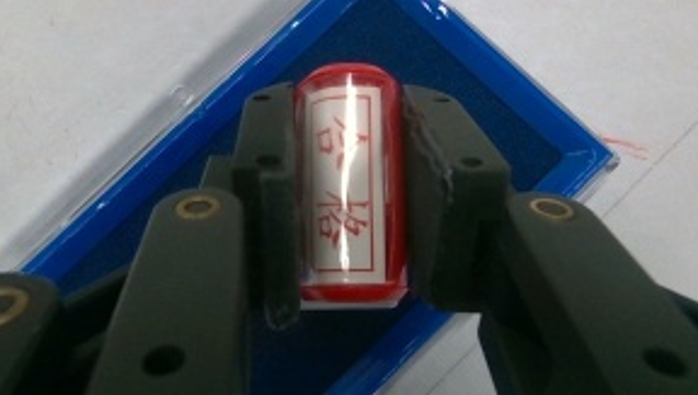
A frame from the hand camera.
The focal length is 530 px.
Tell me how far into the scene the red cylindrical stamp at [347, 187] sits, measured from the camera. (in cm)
10.2 cm.
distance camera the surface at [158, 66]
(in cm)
The surface at [158, 66] sits about 15.3 cm away.
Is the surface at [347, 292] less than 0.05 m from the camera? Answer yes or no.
no
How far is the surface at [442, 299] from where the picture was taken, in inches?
About 3.6 in.
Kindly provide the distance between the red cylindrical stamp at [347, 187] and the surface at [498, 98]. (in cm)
Straight line: 5.6 cm.
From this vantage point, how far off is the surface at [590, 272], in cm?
Its depth is about 6.9 cm.
